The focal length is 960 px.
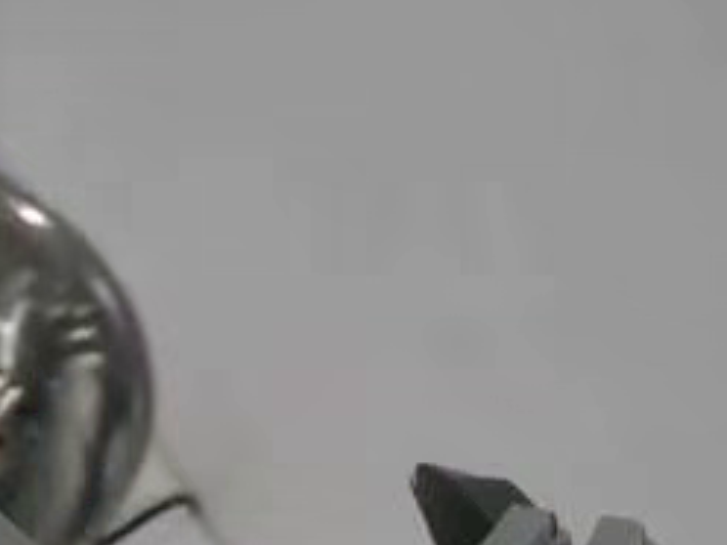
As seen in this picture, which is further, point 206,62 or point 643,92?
point 206,62

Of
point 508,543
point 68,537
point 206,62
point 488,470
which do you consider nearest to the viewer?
point 508,543

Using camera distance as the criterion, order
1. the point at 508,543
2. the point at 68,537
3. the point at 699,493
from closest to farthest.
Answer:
the point at 508,543
the point at 68,537
the point at 699,493

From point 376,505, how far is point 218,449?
0.143m

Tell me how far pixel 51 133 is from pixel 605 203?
0.525 m

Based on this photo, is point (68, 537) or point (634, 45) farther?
point (634, 45)

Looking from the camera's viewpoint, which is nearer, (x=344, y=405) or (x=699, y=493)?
(x=699, y=493)

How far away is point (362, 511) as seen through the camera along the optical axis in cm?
52.8

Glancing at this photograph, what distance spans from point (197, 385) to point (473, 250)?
247 mm

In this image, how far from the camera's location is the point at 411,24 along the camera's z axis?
496 mm

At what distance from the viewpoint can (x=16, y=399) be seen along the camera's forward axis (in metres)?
0.424

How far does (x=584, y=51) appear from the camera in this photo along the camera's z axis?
428mm

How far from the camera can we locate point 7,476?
39.3cm

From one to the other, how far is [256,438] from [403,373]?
0.133 metres

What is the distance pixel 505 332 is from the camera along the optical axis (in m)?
0.459

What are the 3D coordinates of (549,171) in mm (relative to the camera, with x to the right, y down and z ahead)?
(79, -45, 442)

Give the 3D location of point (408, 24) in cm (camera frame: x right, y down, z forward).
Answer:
(2.1, -12.6, 49.8)

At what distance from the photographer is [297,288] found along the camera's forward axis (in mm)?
563

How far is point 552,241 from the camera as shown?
441 millimetres

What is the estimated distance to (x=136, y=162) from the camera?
0.689 m

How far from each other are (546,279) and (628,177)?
0.057 m

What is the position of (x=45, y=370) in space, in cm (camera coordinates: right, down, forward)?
(-14.5, 4.5, 42.1)

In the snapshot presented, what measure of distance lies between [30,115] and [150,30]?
0.674 ft
